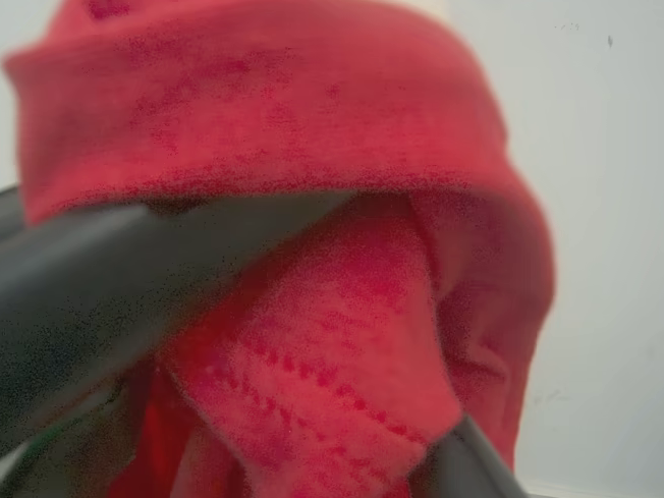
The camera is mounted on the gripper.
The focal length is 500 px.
Measured from the camera, the surface at (x=623, y=457) sits behind the surface at (x=101, y=450) by 19.4 inches.
In this image, the depth of the surface at (x=601, y=186) is roughly 19.7 inches.
The surface at (x=307, y=154) and the surface at (x=650, y=286) are 21.4 inches apart.
Comparing the surface at (x=650, y=286) and the surface at (x=307, y=154), the smaller distance from the camera belongs to the surface at (x=307, y=154).
The camera sees the surface at (x=633, y=143) at a depth of 19.0 inches.
Taking depth into account, the surface at (x=649, y=46) and the surface at (x=633, y=143) are 3.1 inches apart.
The surface at (x=649, y=46) sits 18.1 inches from the camera.
The distance separating the surface at (x=623, y=457) and the surface at (x=601, y=186) is roughly 12.1 inches.
